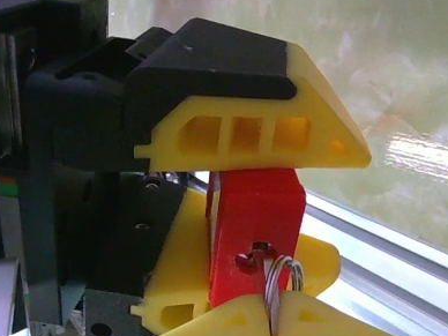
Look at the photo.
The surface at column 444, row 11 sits 9 inches from the camera.
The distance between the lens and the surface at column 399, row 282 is 12 inches.
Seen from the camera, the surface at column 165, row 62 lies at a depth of 4 inches.
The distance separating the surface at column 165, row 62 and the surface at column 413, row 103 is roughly 8 inches.
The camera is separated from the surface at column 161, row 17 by 18 inches.
